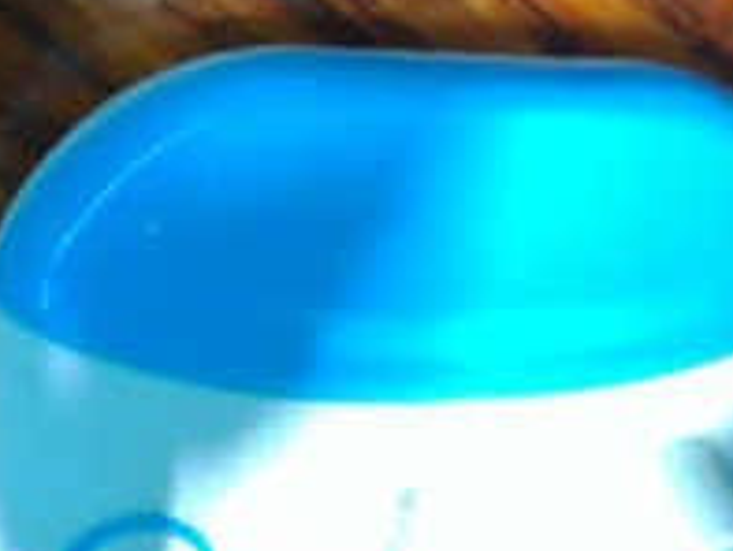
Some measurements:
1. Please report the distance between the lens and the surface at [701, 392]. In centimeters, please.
31.6 centimeters or so.
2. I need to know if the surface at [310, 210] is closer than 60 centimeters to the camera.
Yes
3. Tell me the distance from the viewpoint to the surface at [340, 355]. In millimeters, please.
The camera is 276 millimeters from the surface at [340, 355].
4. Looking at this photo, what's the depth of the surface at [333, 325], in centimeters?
The surface at [333, 325] sits about 27.4 centimeters away.
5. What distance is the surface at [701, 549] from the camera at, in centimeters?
Approximately 30.7 centimeters.
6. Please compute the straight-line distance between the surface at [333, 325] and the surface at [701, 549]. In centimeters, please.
My estimate is 8.1 centimeters.
